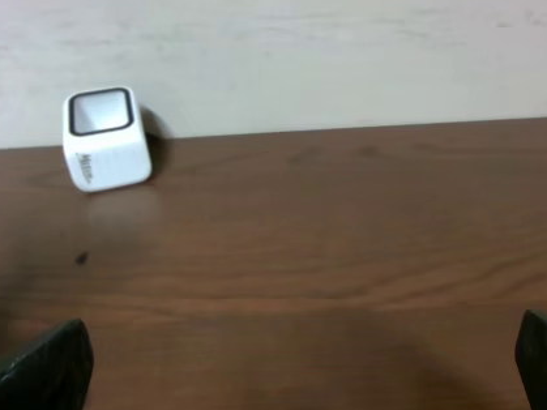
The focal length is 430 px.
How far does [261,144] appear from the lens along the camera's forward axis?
58.1 centimetres

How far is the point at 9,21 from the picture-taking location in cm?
52.8

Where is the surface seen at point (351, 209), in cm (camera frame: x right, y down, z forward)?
(8.1, 0.5, 43.2)

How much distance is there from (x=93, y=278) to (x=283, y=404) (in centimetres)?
20.7

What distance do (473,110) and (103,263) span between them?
497 mm

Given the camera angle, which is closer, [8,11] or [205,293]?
[205,293]

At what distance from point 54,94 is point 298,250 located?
41.6 centimetres

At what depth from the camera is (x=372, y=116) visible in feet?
1.89

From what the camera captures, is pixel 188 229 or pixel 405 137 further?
pixel 405 137

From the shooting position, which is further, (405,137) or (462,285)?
(405,137)

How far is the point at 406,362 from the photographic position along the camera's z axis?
0.28 metres

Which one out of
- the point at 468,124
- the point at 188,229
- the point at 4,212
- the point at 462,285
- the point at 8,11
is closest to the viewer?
the point at 462,285

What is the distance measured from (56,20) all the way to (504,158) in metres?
0.57

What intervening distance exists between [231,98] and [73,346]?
51.0 cm

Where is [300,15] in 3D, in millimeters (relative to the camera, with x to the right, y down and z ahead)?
(34, -230, 506)

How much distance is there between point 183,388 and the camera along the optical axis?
0.905 ft

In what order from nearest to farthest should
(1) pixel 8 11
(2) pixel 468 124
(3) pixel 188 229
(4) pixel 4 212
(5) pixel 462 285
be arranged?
(5) pixel 462 285
(3) pixel 188 229
(4) pixel 4 212
(1) pixel 8 11
(2) pixel 468 124

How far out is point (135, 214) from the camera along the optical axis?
456mm

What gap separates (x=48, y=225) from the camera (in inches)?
17.82

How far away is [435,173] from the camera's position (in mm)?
479

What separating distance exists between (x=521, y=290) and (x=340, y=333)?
0.15m

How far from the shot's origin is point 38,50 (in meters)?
0.55

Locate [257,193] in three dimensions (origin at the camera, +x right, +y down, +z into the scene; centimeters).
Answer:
(-1.7, -1.2, 47.2)
